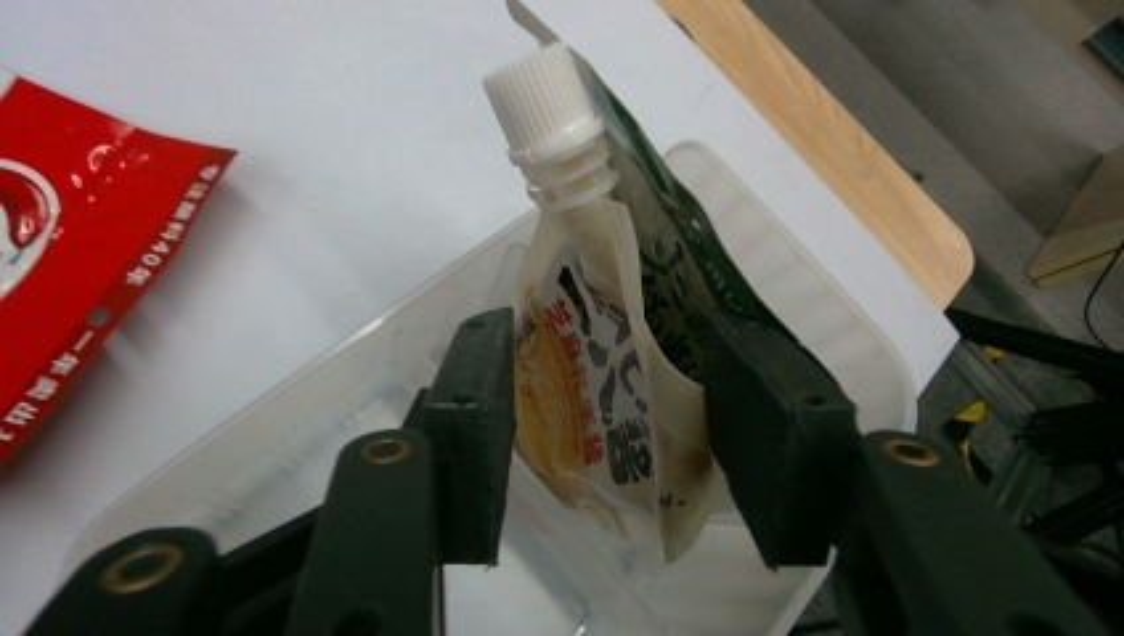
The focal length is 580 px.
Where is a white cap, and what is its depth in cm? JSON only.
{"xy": [547, 117], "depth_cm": 8.7}
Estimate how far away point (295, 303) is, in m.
0.235
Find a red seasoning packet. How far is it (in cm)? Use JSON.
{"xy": [107, 184], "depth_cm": 22.4}
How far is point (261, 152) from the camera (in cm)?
25.2
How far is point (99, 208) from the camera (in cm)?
21.8
